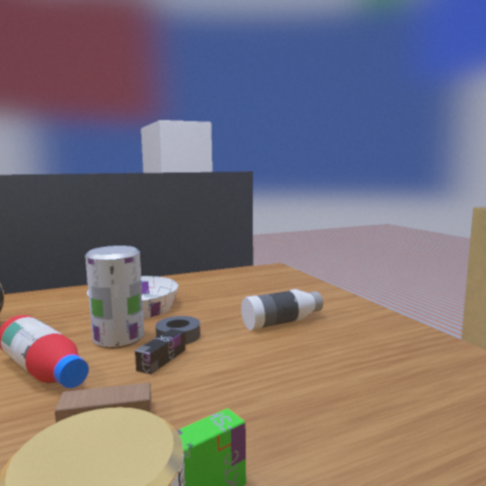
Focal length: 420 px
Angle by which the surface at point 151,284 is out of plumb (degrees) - 14°
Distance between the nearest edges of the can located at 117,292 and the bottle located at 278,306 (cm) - 13.8 centimetres
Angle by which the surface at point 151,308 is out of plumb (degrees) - 17°
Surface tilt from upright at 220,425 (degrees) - 89°
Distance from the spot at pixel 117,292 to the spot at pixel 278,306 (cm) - 21.7 centimetres
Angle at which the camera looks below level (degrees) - 11°
